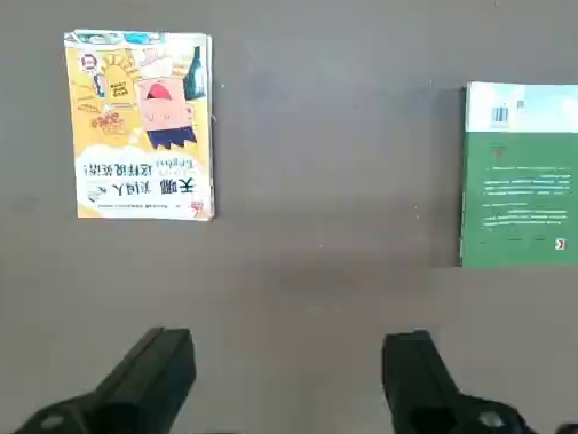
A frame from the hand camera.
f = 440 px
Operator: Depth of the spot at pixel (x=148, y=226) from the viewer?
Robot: That's 618 millimetres.
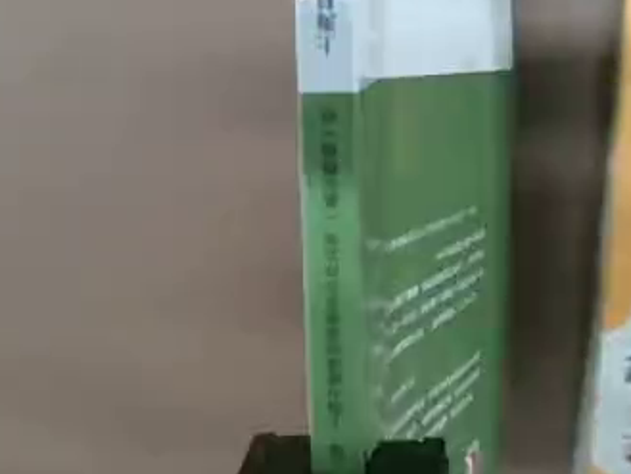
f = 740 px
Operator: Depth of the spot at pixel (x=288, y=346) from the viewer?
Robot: That's 354 millimetres.
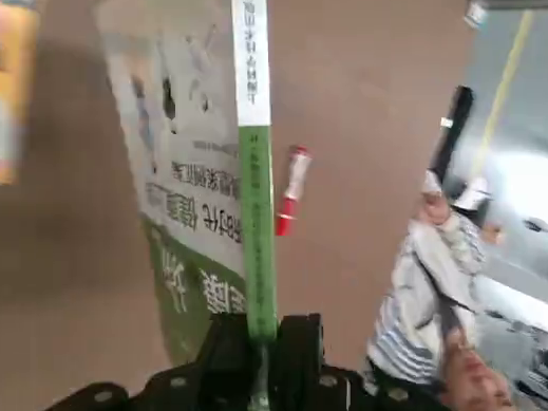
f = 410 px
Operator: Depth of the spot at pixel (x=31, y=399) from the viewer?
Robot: That's 489 millimetres.
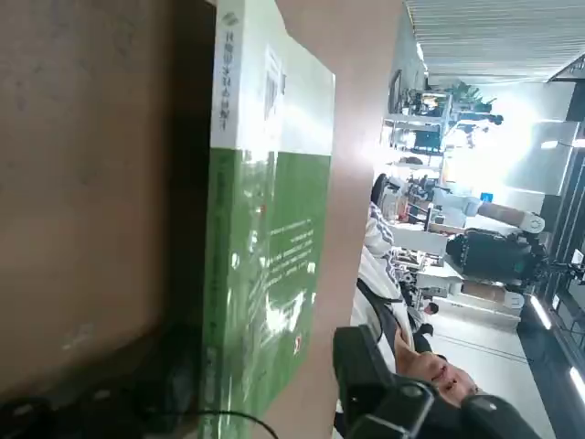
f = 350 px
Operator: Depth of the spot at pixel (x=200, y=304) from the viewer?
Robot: That's 182 millimetres.
